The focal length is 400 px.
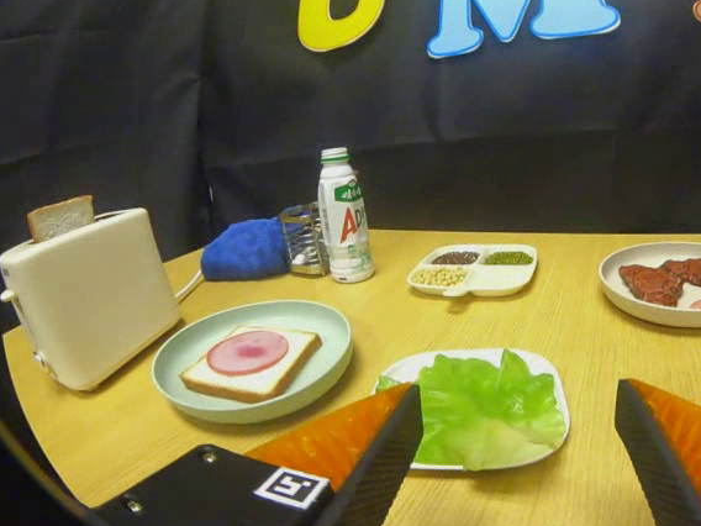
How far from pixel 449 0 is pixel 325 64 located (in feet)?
1.130

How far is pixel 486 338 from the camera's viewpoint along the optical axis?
1.055ft

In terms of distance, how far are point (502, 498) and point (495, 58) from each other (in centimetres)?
68.7

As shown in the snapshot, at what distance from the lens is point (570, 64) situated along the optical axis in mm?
484

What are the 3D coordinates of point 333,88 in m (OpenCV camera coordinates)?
(-0.069, -0.434, 0.839)

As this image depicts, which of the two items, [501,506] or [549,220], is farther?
[549,220]

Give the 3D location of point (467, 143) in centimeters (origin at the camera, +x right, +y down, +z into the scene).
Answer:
(19.6, -24.2, 66.4)

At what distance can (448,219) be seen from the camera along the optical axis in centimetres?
74.7

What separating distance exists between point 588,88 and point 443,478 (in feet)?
2.019

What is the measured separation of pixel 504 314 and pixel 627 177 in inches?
15.08

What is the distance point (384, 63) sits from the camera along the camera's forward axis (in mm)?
728

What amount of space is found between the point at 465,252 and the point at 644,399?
414mm

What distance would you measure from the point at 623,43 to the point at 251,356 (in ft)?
2.146

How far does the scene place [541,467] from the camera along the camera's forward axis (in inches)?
6.95

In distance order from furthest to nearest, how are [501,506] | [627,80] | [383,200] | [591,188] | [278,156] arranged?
1. [278,156]
2. [383,200]
3. [591,188]
4. [627,80]
5. [501,506]

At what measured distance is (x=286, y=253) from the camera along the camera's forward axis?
597 mm

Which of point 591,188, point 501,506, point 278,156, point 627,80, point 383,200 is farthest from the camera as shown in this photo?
point 278,156

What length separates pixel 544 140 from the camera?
571 millimetres

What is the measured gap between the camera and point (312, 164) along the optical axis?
0.959m

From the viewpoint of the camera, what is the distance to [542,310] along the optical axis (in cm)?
34.2

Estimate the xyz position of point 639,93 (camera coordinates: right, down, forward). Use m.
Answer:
(0.403, -0.295, 0.431)

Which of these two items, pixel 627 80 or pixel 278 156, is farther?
pixel 278 156

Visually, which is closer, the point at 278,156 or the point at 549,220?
the point at 549,220
